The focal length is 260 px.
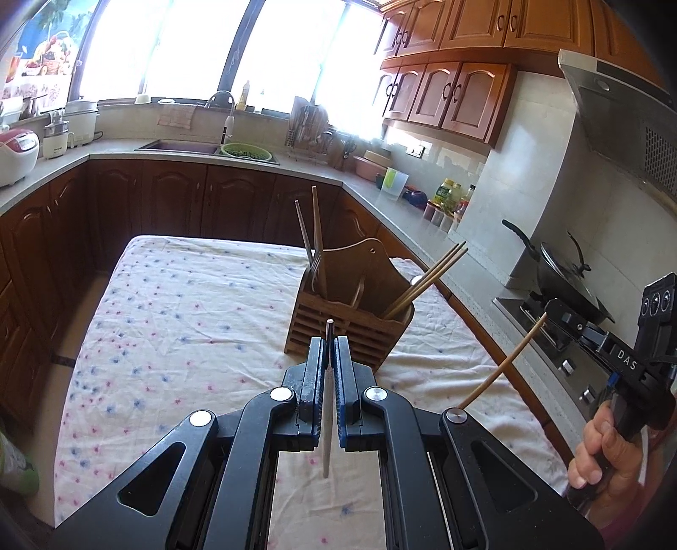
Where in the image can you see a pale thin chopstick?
[326, 423]

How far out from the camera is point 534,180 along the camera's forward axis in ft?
2.17

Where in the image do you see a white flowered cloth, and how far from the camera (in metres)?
(178, 322), 0.348 metres

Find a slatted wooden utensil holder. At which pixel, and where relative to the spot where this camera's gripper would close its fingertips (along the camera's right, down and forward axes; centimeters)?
[351,309], offset (3.2, 0.4, 18.7)

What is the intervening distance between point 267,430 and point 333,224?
1.39 meters

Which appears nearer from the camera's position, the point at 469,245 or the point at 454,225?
the point at 469,245

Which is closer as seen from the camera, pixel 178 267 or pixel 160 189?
pixel 178 267

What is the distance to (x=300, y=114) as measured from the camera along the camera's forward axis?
1.39m

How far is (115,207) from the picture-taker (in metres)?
1.02

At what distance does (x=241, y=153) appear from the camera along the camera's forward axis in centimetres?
126.6

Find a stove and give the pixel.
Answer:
(555,340)

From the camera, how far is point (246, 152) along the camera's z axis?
1.29 meters

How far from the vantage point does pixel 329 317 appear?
32.9 cm

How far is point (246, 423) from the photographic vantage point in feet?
0.22

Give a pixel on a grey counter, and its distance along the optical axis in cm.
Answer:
(237, 161), 113.2 cm

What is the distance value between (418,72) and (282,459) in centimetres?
176.7

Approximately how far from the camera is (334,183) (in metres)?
1.34

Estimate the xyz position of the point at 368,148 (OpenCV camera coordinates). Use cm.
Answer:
(32.7, -98.4, 179.7)

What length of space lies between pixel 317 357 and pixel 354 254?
0.26m

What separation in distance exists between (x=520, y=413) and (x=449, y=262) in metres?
0.38

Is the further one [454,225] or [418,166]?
[418,166]

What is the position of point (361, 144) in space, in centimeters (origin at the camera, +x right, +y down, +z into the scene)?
(26.9, -99.7, 177.1)
